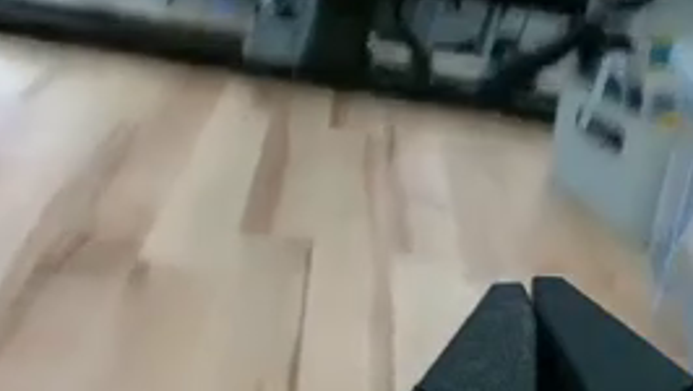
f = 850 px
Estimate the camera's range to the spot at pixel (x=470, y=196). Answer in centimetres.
approx. 58.3 cm
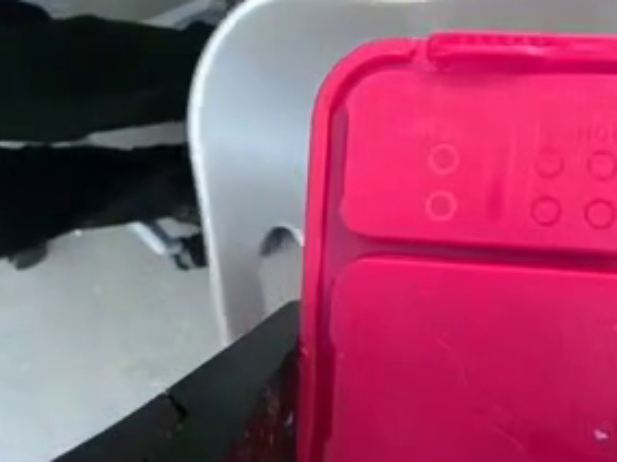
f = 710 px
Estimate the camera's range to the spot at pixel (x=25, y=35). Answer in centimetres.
approx. 70.8 cm
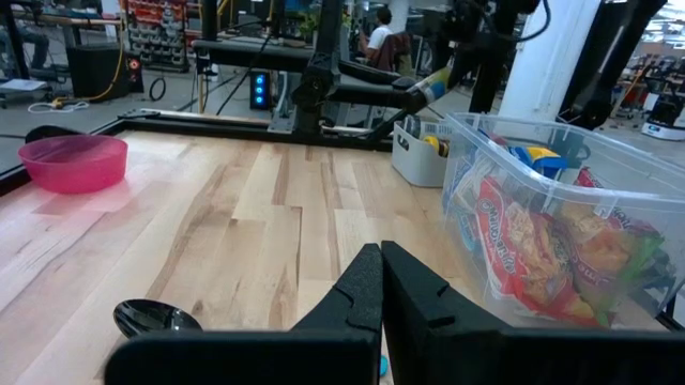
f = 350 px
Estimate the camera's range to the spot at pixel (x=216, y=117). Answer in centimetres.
approx. 79.7 cm
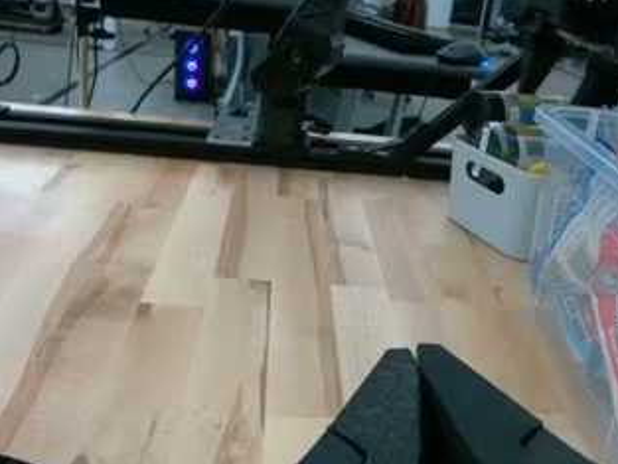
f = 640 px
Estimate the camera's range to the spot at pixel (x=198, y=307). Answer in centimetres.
approx. 43.8 cm
